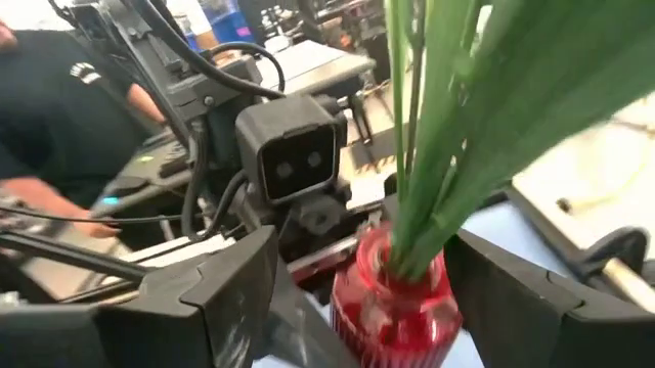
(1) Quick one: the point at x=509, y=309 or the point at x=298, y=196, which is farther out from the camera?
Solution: point at x=298, y=196
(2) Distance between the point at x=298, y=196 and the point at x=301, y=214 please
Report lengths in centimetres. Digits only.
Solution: 0.9
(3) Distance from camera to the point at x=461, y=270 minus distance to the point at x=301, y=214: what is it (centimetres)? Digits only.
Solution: -7.7
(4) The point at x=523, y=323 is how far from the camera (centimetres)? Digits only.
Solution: 6.8
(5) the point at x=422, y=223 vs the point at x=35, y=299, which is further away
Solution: point at x=35, y=299
